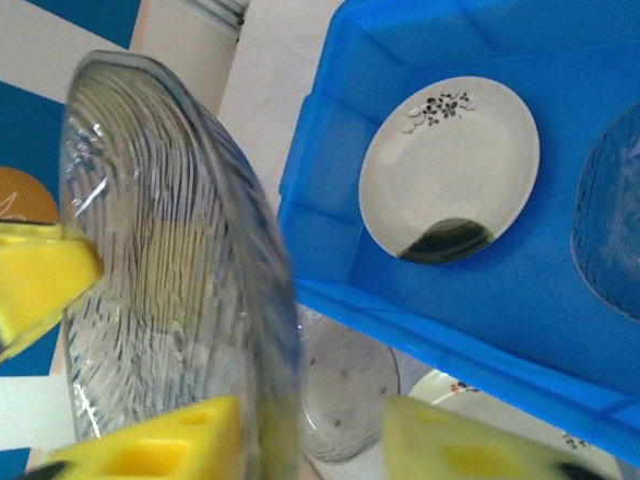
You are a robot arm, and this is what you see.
Query: Distance from the jaw tips to the cream plate at (448, 175) along the approach axis? Reply in plain English.
Result: 11 in along the approach axis.
Query: does the gripper need to shift right to line up with the cream plate at (448, 175)
Return a boolean.
Result: True
